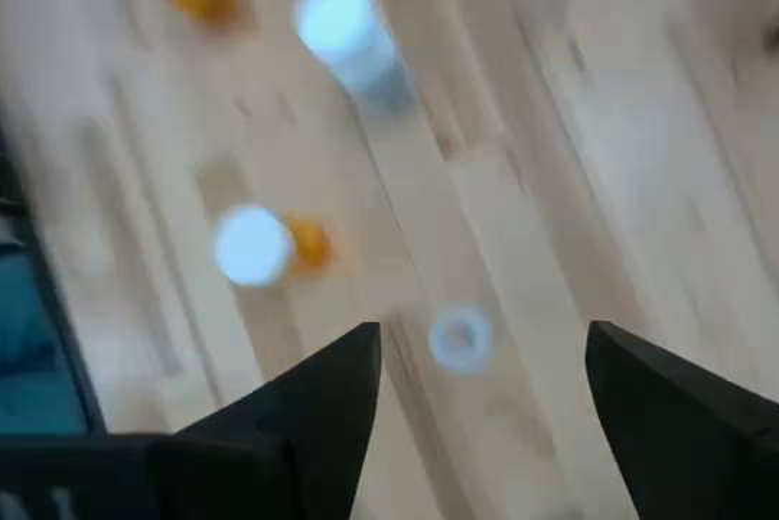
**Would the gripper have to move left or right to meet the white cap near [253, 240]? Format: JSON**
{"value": "left"}

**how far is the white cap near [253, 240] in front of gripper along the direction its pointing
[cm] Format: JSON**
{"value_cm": 15.5}

